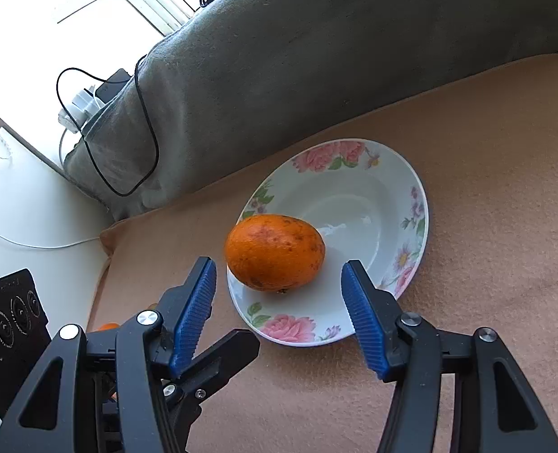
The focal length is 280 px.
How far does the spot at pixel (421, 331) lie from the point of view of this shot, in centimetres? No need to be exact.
7 cm

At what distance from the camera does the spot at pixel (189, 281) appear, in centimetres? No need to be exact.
10 cm

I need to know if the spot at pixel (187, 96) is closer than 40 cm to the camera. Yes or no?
Yes

